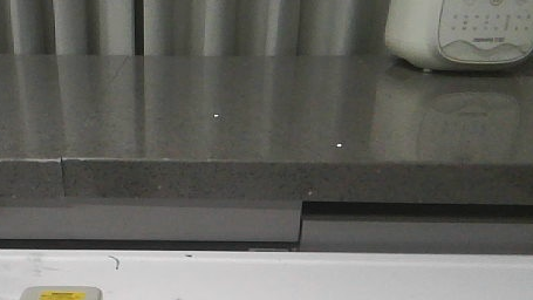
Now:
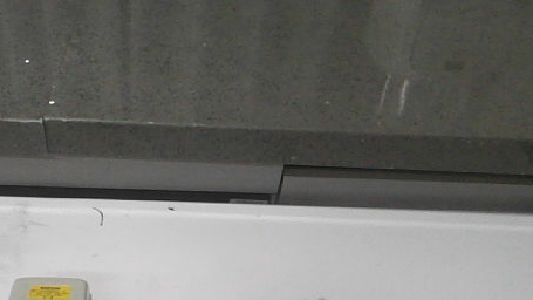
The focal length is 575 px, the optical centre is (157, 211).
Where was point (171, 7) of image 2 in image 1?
[184, 96]
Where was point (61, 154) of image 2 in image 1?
[77, 197]
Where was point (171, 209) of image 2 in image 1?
[189, 256]
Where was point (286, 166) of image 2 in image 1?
[304, 205]
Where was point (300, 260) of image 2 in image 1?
[328, 294]
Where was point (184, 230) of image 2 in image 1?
[203, 271]
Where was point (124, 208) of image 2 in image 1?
[141, 255]
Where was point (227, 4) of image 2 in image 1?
[236, 93]
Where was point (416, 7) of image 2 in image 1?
[415, 92]
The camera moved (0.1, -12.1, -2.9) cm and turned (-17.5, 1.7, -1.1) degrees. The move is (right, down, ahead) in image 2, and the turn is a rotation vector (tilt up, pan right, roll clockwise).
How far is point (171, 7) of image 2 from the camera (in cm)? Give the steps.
In image 1: (184, 96)
Lens distortion: small
With the camera's turn undone = (184, 96) rotated by (17.5, -1.7, 1.1) degrees = (173, -105)
Shift in y = -105 − 7 = -112 px
Pixels from centre = -105 − 211 = -316 px
Depth = (focal length × move down − pixels from centre × move ahead) ÷ shift = (575 × (-12.1) − (-316) × (-2.9)) ÷ (-112) = (-6957.5 − 916.4) ÷ (-112) = -7873.9 ÷ (-112) = 70.3 cm
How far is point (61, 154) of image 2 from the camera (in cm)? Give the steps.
In image 1: (77, 197)
Lens distortion: small
With the camera's turn undone = (77, 197) rotated by (17.5, -1.7, 1.1) degrees = (56, 12)
Shift in y = 12 − 154 = -142 px
Pixels from centre = 12 − 211 = -199 px
Depth = (focal length × move down − pixels from centre × move ahead) ÷ shift = (575 × (-12.1) − (-199) × (-2.9)) ÷ (-142) = (-6957.5 − 577.1) ÷ (-142) = -7534.6 ÷ (-142) = 53.1 cm
